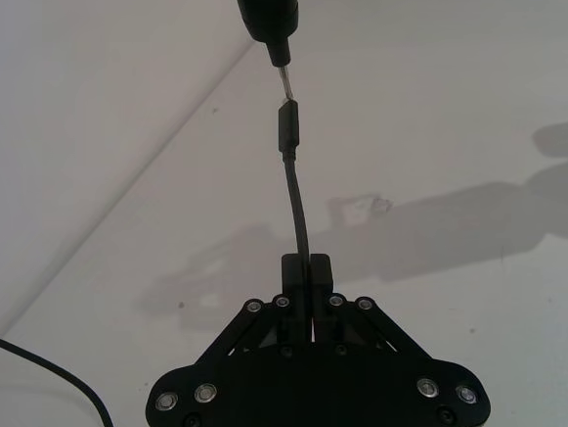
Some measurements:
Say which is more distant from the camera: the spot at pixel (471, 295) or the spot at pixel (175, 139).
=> The spot at pixel (175, 139).
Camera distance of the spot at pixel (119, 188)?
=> 19.2 inches.
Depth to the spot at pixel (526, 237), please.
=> 10.1 inches.
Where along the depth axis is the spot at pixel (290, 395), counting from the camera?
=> 4.0 inches.
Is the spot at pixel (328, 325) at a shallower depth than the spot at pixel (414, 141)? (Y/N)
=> Y.
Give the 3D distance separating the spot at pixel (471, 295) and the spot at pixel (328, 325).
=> 5.8 inches.
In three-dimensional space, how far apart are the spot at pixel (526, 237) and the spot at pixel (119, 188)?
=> 17.3 inches.
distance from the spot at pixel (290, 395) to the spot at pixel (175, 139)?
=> 18.2 inches.
